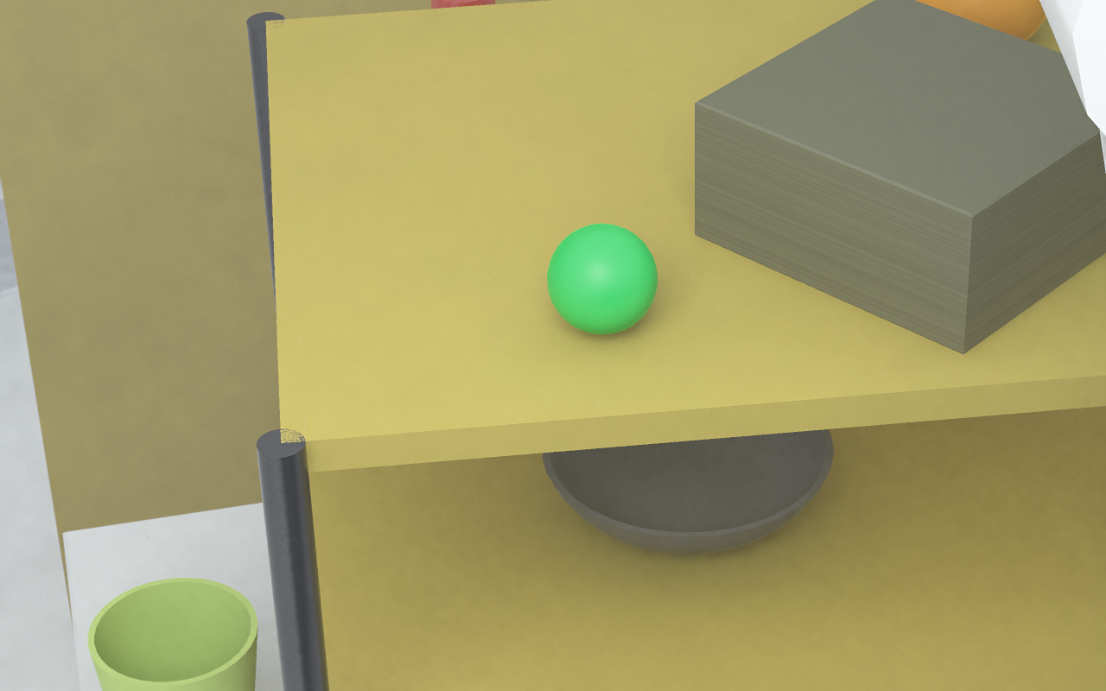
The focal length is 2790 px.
the ball at (x=602, y=279) distance to camera ... 98.2 cm
camera-to-spot at pixel (x=1052, y=225) distance ... 100.4 cm
camera range to the spot at pixel (x=1057, y=603) ... 112.5 cm
the ball at (x=602, y=279) distance from the spot at pixel (x=1052, y=225) ... 16.5 cm
the spot at pixel (x=613, y=60) distance from lens ... 118.3 cm
3D dist the spot at pixel (x=613, y=60) to the spot at pixel (x=574, y=611) ... 23.5 cm
the spot at pixel (x=854, y=301) depth ... 101.7 cm
